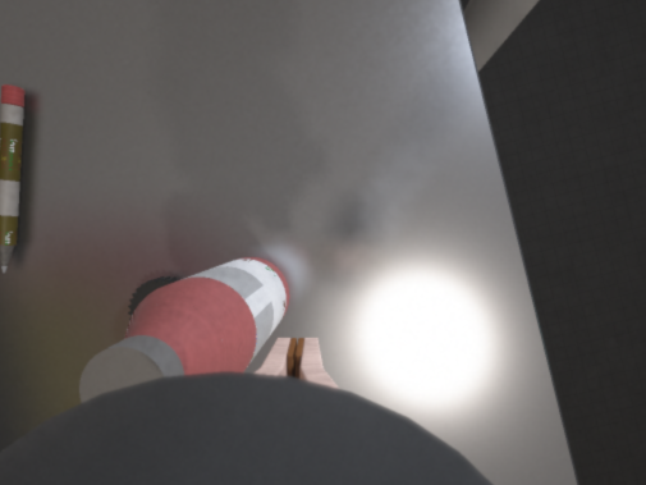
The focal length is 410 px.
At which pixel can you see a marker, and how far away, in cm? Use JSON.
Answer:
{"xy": [9, 169], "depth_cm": 29.5}

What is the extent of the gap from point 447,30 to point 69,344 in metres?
0.35

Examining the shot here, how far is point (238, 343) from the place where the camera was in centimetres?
17.7

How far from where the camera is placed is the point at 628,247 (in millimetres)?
1016

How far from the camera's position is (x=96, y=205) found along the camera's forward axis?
0.997ft

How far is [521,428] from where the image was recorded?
0.949 feet

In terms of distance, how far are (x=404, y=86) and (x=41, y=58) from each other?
261mm

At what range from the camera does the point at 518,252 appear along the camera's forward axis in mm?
282

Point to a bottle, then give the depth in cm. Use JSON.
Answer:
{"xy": [195, 328], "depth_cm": 16.2}

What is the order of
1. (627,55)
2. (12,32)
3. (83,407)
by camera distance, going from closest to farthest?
(83,407) → (12,32) → (627,55)

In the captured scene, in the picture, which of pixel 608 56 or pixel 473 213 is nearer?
pixel 473 213

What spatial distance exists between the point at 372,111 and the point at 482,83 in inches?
34.38

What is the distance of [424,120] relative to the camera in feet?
0.92

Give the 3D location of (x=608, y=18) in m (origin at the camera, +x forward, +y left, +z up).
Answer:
(0.986, -0.684, 0.537)

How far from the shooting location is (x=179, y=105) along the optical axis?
0.965ft

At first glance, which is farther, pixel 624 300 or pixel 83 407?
pixel 624 300

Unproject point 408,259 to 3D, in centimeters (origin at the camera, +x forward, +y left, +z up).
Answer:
(28.8, -6.0, -1.2)

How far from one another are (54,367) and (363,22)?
338mm

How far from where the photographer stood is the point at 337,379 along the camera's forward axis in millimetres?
298
